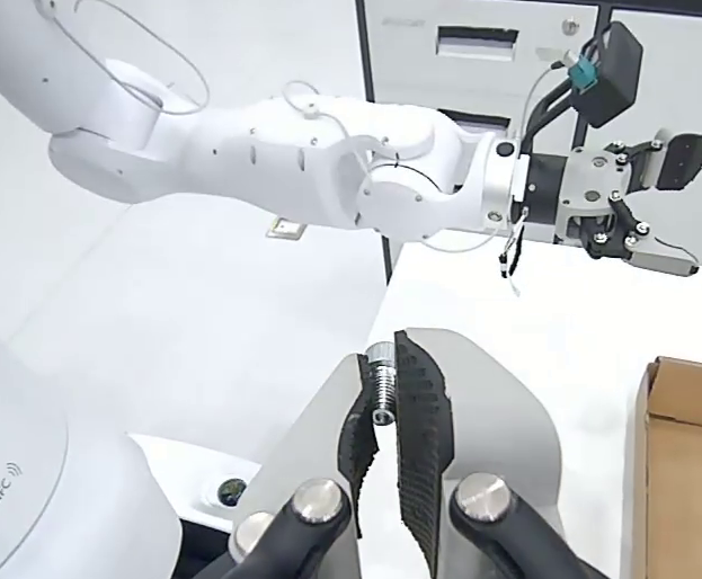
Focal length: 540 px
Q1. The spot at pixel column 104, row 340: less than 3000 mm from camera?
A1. Yes.

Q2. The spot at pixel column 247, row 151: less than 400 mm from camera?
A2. No.

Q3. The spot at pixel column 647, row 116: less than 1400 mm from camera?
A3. Yes.

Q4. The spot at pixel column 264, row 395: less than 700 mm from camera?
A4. No.

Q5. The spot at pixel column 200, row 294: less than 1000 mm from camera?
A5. No.

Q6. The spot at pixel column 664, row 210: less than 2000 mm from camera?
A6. Yes.

